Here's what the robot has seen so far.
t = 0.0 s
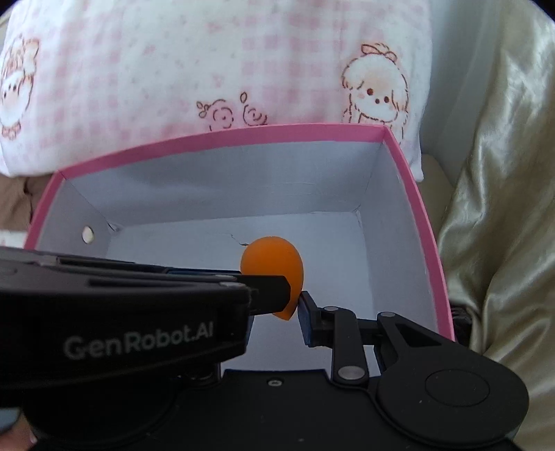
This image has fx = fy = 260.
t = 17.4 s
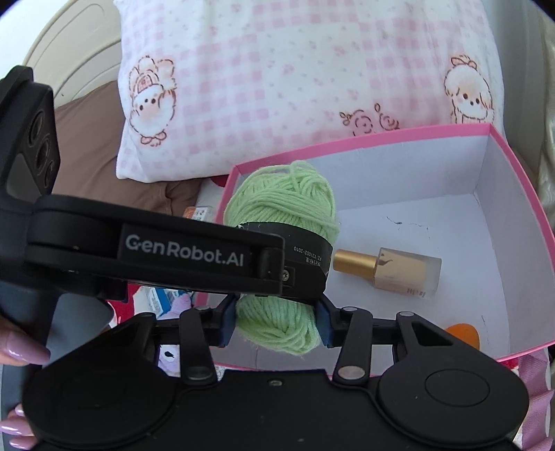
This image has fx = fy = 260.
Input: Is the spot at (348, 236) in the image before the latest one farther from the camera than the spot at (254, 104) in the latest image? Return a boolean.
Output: False
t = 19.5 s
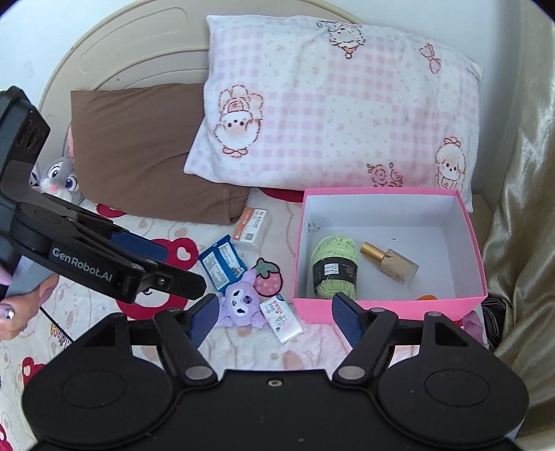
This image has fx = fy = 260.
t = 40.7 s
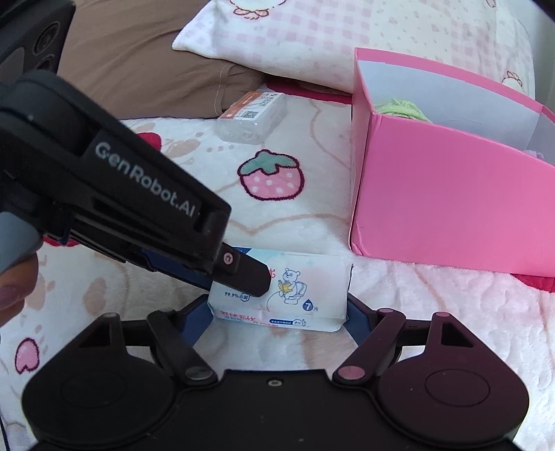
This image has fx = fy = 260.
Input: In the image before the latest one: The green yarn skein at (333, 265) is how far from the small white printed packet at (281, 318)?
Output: 12.1 cm.
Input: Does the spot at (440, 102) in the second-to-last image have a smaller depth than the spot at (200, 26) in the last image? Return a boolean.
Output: False
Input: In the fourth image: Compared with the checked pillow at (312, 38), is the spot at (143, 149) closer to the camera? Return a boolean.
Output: True
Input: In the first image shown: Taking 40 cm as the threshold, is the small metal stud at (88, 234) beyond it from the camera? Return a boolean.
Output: False
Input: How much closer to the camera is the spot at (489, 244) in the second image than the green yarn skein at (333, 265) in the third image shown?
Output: 17.0 cm.
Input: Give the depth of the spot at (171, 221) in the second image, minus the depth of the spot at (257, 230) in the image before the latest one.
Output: -44.4 cm.
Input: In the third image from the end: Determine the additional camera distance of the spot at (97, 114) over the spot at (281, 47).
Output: 13.4 cm.
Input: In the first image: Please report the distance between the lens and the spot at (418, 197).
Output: 12.6 cm.
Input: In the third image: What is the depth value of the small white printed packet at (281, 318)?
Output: 41.0 cm.
